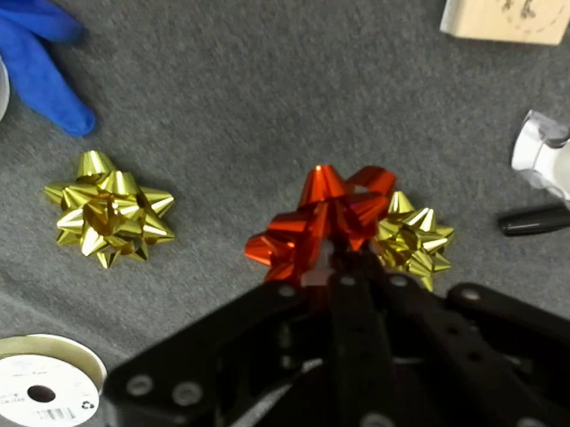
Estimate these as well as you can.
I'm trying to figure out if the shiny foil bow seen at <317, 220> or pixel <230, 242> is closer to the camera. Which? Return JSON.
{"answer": "shiny foil bow seen at <317, 220>"}
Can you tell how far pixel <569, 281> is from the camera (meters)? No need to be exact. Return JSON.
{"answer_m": 0.31}
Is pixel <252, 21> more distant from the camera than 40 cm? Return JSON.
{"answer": false}
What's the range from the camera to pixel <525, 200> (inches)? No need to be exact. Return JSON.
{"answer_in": 11}
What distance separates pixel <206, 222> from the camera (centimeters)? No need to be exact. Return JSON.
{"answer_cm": 27}
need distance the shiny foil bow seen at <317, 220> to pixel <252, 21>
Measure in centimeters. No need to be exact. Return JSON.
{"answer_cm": 11}
